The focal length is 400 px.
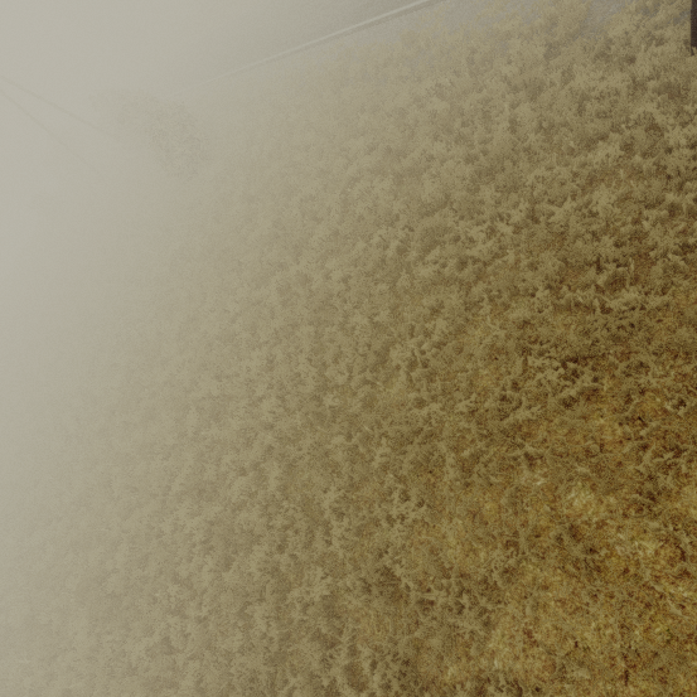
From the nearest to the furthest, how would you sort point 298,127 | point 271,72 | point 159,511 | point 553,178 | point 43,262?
1. point 553,178
2. point 159,511
3. point 298,127
4. point 271,72
5. point 43,262

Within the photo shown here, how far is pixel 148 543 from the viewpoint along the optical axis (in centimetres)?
1123

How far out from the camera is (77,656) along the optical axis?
34.5 ft

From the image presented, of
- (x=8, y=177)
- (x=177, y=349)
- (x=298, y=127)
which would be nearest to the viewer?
(x=177, y=349)

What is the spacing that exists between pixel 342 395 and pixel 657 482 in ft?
20.3

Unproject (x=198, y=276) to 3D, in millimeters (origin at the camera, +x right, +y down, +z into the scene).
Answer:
(-5849, -2835, 16135)

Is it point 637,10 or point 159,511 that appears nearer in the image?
point 637,10

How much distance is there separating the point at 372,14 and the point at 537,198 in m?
14.1

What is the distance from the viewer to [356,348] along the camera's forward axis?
32.3 ft

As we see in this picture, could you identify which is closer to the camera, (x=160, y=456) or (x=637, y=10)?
(x=637, y=10)

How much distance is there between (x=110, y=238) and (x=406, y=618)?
27097 millimetres

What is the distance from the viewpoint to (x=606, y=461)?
5841 millimetres

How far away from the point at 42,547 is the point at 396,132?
18516 millimetres

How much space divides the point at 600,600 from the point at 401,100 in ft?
43.9

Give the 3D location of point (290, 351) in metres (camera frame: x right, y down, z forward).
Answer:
(-1.51, 0.06, 10.80)

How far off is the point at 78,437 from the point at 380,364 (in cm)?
1417

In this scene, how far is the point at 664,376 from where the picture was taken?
590cm

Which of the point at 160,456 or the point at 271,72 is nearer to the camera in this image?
the point at 160,456

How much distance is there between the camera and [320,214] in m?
12.7

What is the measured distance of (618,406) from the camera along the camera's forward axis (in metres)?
6.12

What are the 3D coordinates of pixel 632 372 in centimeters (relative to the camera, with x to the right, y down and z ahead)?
(431, 36, 590)

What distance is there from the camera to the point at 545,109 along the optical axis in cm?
893
